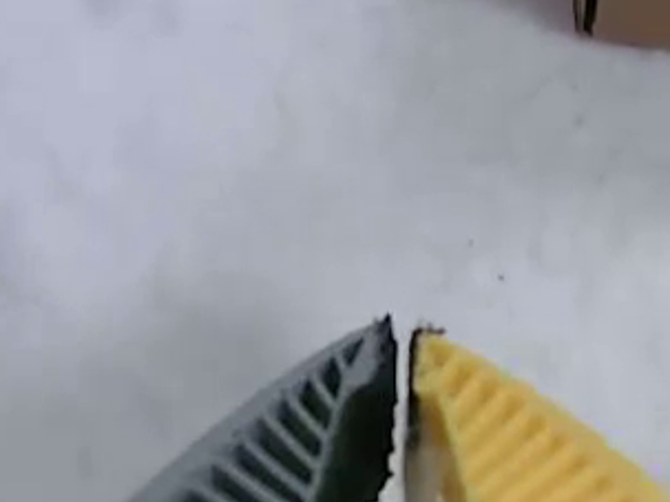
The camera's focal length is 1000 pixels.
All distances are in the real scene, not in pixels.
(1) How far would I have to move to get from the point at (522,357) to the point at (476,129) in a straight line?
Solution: roughly 4.4 centimetres
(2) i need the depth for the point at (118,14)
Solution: The point at (118,14) sits about 20.2 centimetres away.
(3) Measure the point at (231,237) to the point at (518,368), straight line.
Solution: Around 5.5 centimetres.
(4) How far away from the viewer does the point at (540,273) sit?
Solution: Approximately 16.8 centimetres.
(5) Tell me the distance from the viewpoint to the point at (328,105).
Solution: It's about 18.7 centimetres away.
